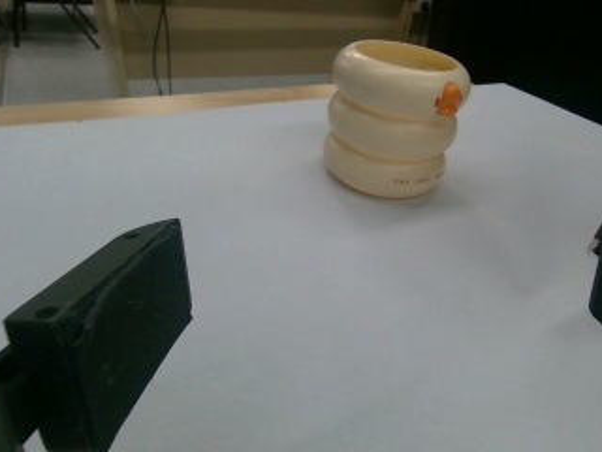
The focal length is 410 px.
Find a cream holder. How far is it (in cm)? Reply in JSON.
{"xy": [403, 83], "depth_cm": 26.8}
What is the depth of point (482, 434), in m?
0.178
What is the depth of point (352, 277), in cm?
24.7
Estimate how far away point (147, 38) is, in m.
1.361
